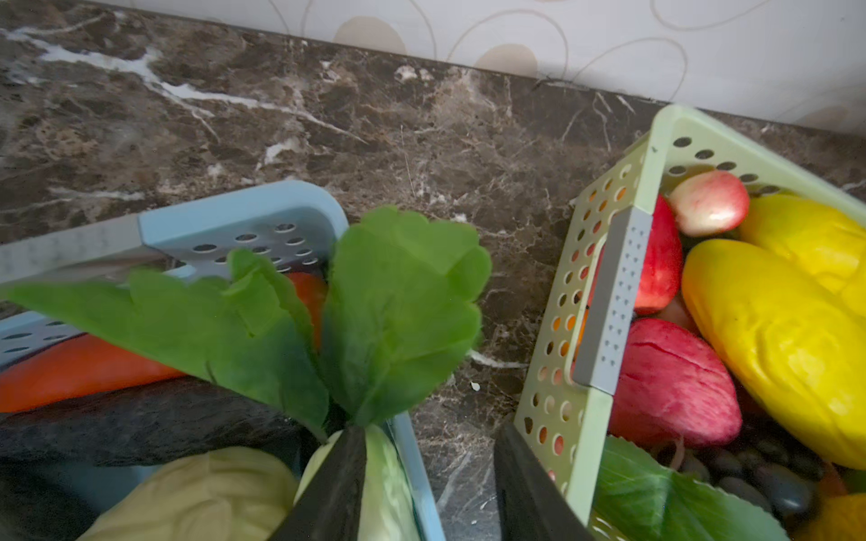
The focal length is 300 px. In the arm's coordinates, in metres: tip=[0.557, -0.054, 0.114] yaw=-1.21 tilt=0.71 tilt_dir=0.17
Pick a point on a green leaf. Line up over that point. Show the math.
Green leaf: at (654, 502)
Going straight down, the gripper lands at: (419, 433)
Offset right in the picture ≈ 0.103 m
Offset up in the picture ≈ -0.033 m
Picture right, in the arm's axes = (cos(yaw), sin(yaw)) = (cos(-1.21), sin(-1.21)) = (0.353, -0.936)
Picture up, in the arm's axes = (-sin(yaw), cos(yaw)) = (0.936, 0.353)
Move = offset right × picture right + offset up × picture up = 0.103 × (0.353, -0.936) + (-0.033) × (0.936, 0.353) = (0.005, -0.108) m
Goal = tip + move = (0.557, -0.054) + (0.005, -0.108) = (0.562, -0.162) m
Distance to move = √(0.005² + (-0.108)²) = 0.108 m
Lined up to begin with (within 0.02 m)? 0.108 ≥ 0.02, so no
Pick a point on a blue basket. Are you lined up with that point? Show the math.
Blue basket: at (284, 218)
Going straight down, the gripper lands at: (419, 433)
Offset right in the picture ≈ -0.053 m
Offset up in the picture ≈ 0.074 m
Picture right, in the arm's axes = (cos(yaw), sin(yaw)) = (cos(-1.21), sin(-1.21)) = (0.353, -0.936)
Picture up, in the arm's axes = (-sin(yaw), cos(yaw)) = (0.936, 0.353)
Move = offset right × picture right + offset up × picture up = -0.053 × (0.353, -0.936) + 0.074 × (0.936, 0.353) = (0.051, 0.076) m
Goal = tip + move = (0.557, -0.054) + (0.051, 0.076) = (0.608, 0.022) m
Distance to move = √(0.051² + 0.076²) = 0.092 m
Lined up (within 0.02 m)? 0.092 ≥ 0.02, so no
